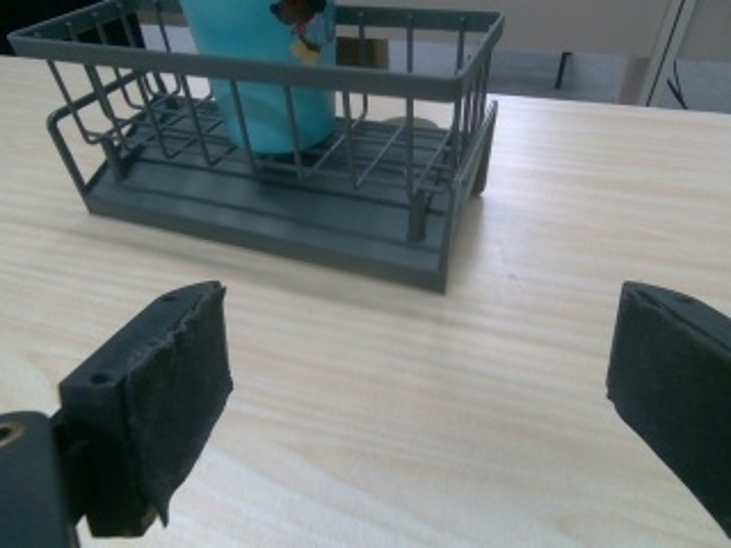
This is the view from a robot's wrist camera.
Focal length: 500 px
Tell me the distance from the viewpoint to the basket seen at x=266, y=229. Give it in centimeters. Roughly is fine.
I'd estimate 27 centimeters.
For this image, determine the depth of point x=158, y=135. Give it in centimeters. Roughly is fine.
Its depth is about 30 centimeters.
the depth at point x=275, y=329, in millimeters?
Somewhere near 233 millimeters.
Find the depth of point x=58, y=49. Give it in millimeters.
About 238 millimeters from the camera.
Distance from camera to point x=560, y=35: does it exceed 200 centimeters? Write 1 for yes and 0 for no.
0
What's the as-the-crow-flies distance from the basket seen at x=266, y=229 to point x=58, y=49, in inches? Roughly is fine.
Just about 5 inches.
